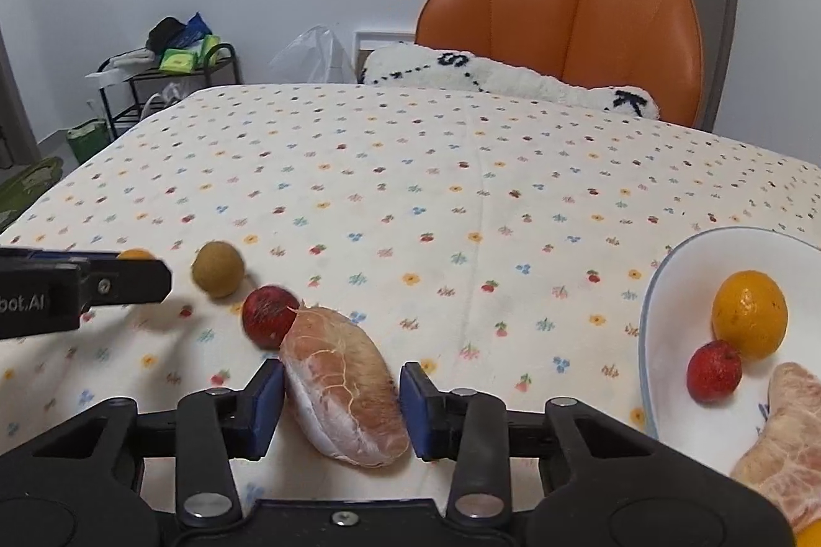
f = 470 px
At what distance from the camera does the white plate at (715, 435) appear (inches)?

4.9 inches

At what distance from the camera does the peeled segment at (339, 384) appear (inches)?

5.0 inches

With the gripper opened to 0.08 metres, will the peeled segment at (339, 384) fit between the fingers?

yes

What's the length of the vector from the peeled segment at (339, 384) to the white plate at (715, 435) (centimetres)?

14.6 centimetres

